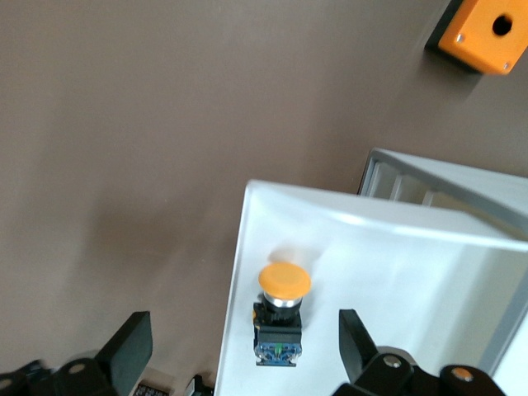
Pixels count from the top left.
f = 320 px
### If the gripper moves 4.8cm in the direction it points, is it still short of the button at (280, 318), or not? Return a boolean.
True

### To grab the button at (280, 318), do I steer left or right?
Going by the photo, right.

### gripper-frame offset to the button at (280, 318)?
It's 2.2cm right, 3.6cm down and 6.7cm forward.

